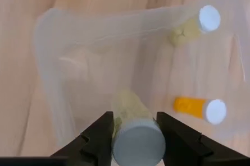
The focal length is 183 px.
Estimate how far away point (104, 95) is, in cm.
23.1
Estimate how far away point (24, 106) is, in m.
0.206
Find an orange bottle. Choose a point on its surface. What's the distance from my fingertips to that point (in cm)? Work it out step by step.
Where the fingertips would meet: pixel (137, 118), depth: about 10.9 cm
Orange bottle: pixel (200, 109), depth: about 20.2 cm
Forward = object depth - fingertip depth = 20.2 - 10.9 = 9.3 cm
Right of the fingertips: about 7.9 cm
Down from the fingertips: about 0.5 cm
Total distance = sqrt(forward^2 + right^2 + down^2) = sqrt(9.3^2 + 7.9^2 + 0.5^2) = 12.2 cm
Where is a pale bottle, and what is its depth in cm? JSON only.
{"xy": [197, 24], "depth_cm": 20.0}
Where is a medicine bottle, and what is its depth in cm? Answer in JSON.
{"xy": [135, 145], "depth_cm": 8.5}
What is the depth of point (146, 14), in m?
0.250
